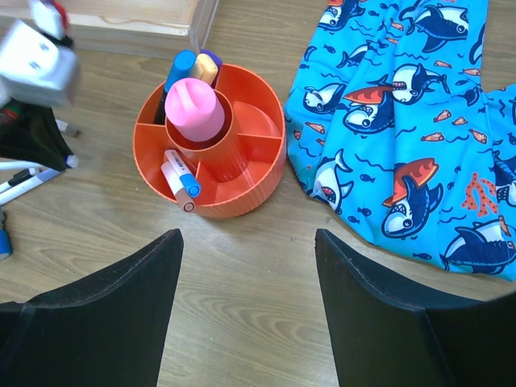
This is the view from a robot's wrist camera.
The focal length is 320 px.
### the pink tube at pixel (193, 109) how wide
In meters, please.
About 0.051 m.

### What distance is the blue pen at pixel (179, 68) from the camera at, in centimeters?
I'd estimate 25.7 cm.

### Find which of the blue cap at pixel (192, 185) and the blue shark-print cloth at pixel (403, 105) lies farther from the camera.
The blue shark-print cloth is more distant.

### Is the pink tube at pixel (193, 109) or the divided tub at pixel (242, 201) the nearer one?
Closer: the pink tube

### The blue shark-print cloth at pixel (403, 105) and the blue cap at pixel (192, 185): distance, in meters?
It's about 0.233 m.

